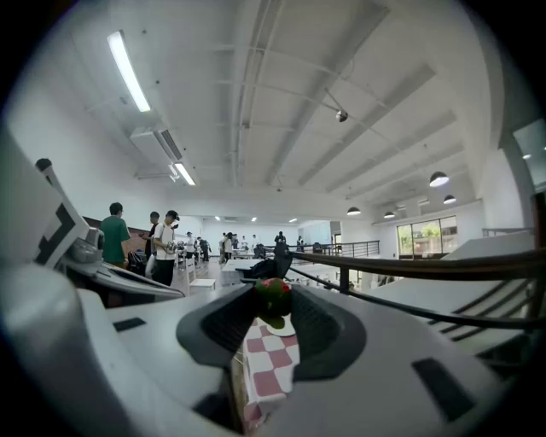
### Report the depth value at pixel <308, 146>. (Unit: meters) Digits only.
3.109

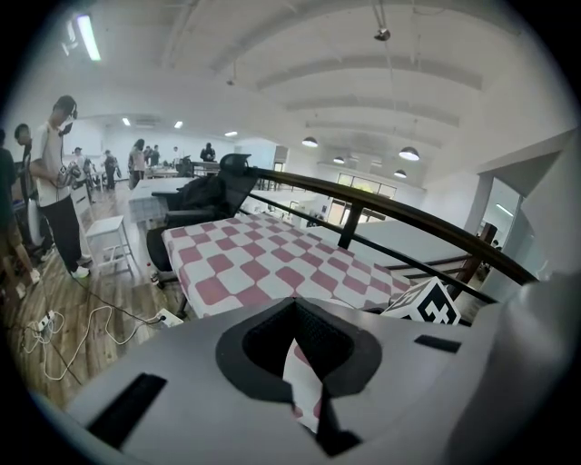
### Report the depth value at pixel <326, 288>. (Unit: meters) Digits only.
0.379

